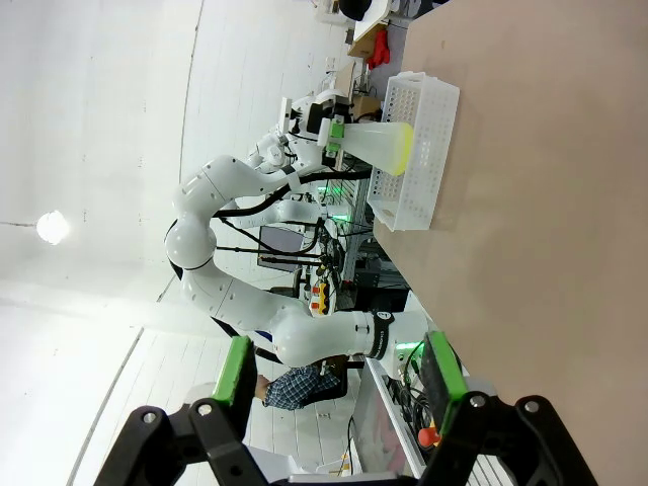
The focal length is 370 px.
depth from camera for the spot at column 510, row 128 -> Depth: 0.4 meters.
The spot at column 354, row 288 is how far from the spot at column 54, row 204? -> My estimate is 4.1 meters.
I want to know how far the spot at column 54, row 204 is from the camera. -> Depth: 3.8 meters.
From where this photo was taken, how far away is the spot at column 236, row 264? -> Somewhere near 4.4 meters.
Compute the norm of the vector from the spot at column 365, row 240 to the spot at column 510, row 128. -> ~1.6 meters
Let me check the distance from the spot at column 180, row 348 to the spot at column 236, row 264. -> Approximately 1.4 meters.
